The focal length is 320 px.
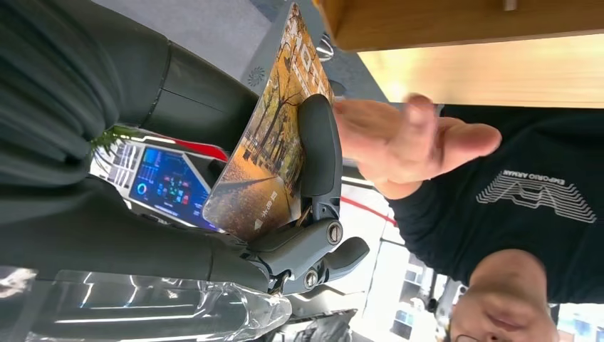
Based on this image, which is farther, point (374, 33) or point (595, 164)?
point (595, 164)

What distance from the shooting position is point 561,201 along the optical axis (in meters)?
0.615

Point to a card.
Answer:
(273, 142)

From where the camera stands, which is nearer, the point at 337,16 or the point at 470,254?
the point at 337,16

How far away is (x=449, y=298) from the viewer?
1728mm

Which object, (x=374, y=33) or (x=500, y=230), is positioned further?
(x=500, y=230)

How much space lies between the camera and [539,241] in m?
0.609

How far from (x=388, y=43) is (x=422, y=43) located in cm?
2.1

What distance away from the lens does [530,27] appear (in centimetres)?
14.8

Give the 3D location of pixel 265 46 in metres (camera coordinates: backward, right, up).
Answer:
(-1.349, -0.155, 0.530)

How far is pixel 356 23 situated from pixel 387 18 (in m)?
0.021

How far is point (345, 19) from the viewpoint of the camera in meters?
0.210

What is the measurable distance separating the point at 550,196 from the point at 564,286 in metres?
0.171

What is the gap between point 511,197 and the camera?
65.0 centimetres

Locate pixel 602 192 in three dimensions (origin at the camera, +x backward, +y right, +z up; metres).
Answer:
(-0.592, 0.565, -0.039)

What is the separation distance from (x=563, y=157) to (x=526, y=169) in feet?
0.226

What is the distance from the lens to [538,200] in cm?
63.1

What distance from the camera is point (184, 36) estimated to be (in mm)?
2472
